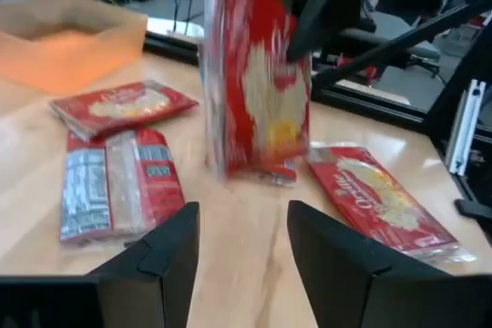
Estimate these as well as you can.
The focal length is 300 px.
I need the approach-axis distance from the fingertips to the popcorn bag seen at (99, 113).
Around 25.6 centimeters
For the popcorn bag seen at (99, 113), what's the left/right correction for the gripper?
Left by 15.1 centimeters
Find the left/right offset of the label-side bag seen at (376, 205) relative to the tips of the gripper.
Right by 16.0 centimeters
